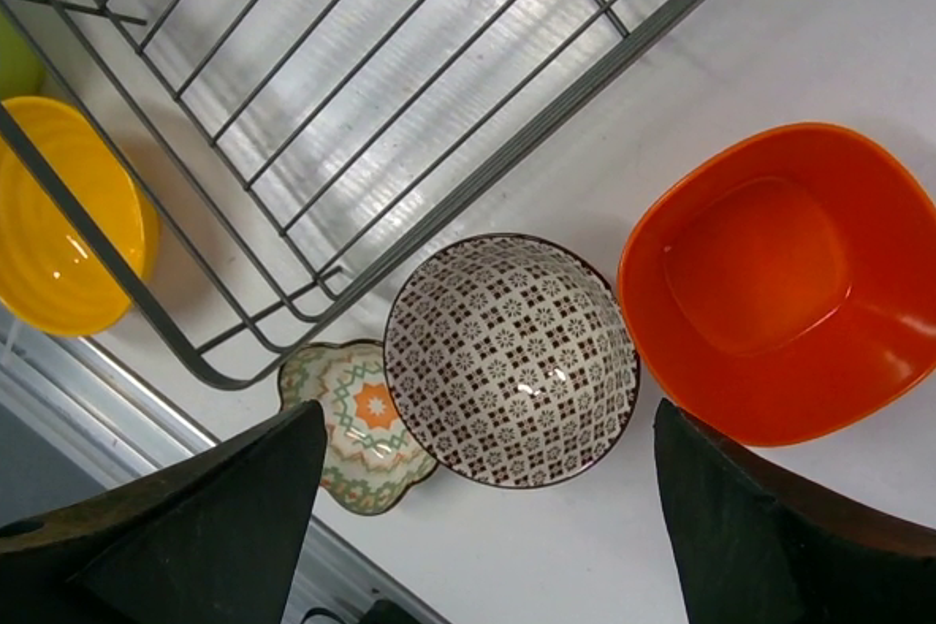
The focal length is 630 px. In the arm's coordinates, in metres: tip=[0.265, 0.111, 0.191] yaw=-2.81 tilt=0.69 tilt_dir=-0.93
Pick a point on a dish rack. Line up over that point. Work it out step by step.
Dish rack: pixel (79, 217)
Going straight down, the gripper lands at: (582, 305)
Offset right in the picture ≈ -0.193 m
Offset up in the picture ≈ 0.045 m
Picture right, in the arm's axes = (cos(yaw), sin(yaw)) = (cos(-2.81), sin(-2.81)) = (-0.946, -0.326)
Picture up, in the arm's axes = (-sin(yaw), cos(yaw)) = (0.326, -0.946)
Move = offset right × picture right + offset up × picture up = -0.193 × (-0.946, -0.326) + 0.045 × (0.326, -0.946) = (0.197, 0.020) m
Target = tip + move = (0.265, 0.111) + (0.197, 0.020) = (0.462, 0.131) m
Distance to move = √(0.197² + 0.020²) = 0.198 m
Lined up to begin with (within 0.02 m)? 0.198 ≥ 0.02, so no
